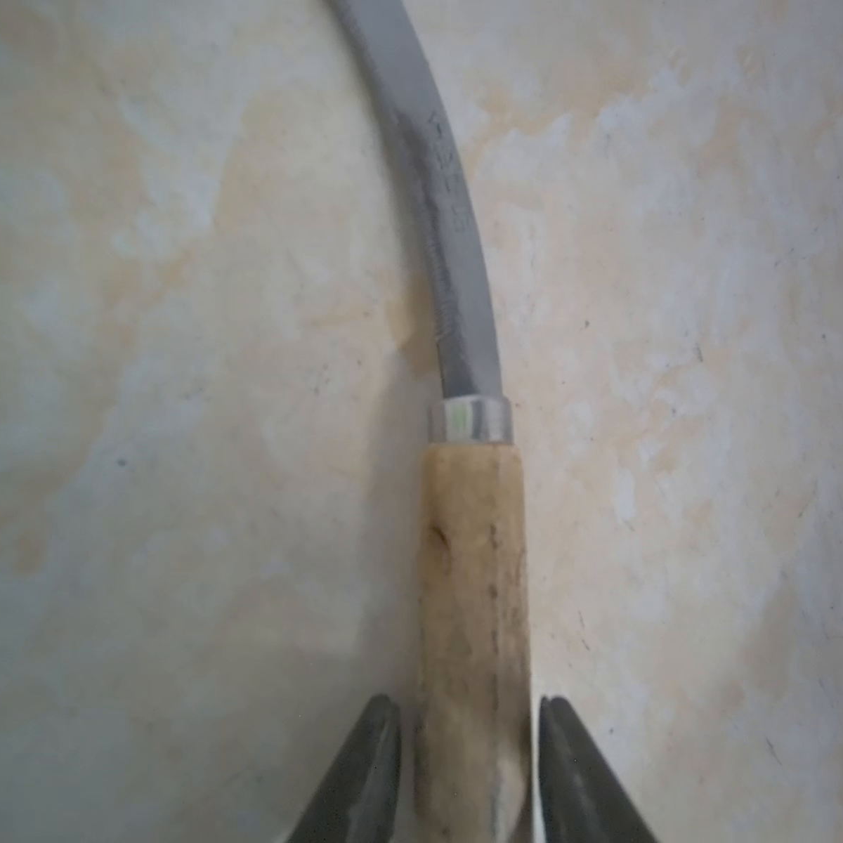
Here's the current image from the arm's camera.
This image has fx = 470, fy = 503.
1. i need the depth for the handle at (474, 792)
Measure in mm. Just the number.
76
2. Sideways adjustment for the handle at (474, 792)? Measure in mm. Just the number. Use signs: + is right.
3
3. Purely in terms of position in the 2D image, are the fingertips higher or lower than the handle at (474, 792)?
higher
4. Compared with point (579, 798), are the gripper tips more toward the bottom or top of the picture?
top
